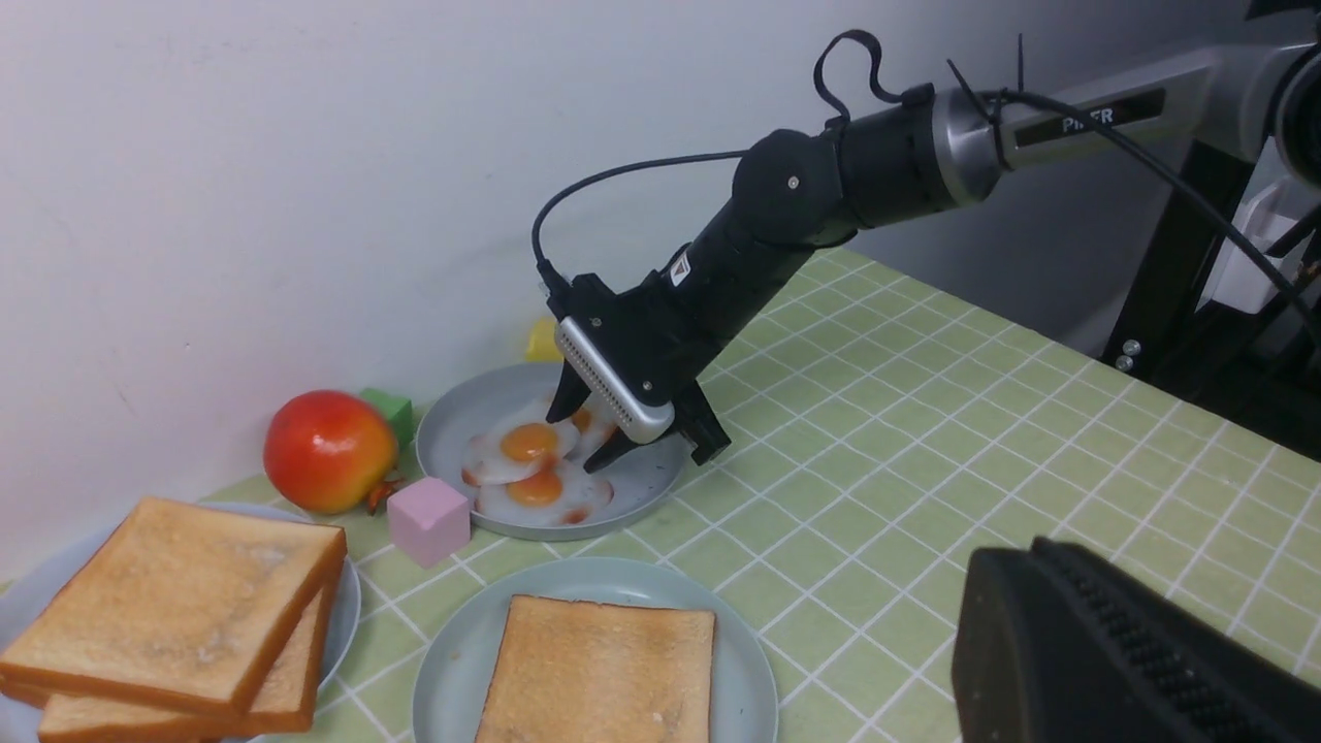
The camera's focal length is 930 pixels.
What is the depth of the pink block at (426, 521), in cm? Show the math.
True span ~ 5.1 cm
Endpoints: (394, 542), (465, 497)
Span in the image = sqrt((465 - 394)**2 + (542 - 497)**2) = 84 px
Depth = focal length * true span / span in the image = 930 * 5.1 / 84 = 56.5 cm
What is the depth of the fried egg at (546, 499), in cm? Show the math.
True span ~ 8.7 cm
Endpoints: (488, 517), (608, 481)
Span in the image = sqrt((608 - 488)**2 + (517 - 481)**2) = 125 px
Depth = focal length * true span / span in the image = 930 * 8.7 / 125 = 64.7 cm
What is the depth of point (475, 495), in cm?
63.6
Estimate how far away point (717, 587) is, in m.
0.593
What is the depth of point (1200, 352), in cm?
89.6
